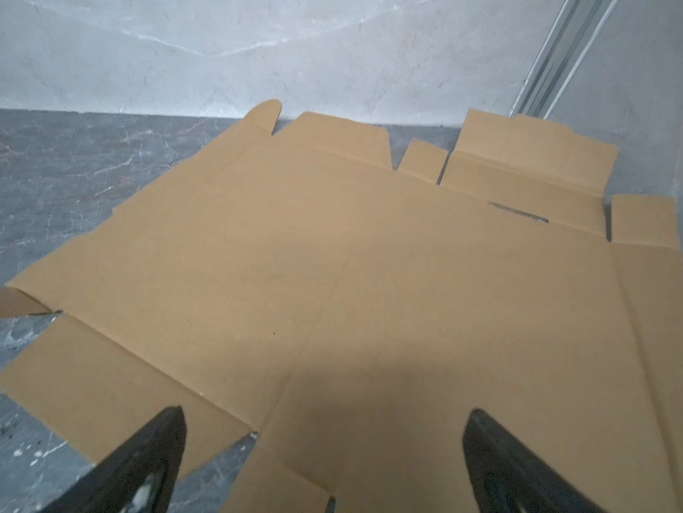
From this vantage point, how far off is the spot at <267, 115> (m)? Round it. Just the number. 0.36
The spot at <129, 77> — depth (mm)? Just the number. 364
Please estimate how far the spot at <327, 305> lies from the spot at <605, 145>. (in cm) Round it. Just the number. 35
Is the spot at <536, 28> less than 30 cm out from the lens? No.
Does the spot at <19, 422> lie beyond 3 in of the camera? Yes.
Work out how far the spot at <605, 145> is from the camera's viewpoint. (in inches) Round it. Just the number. 13
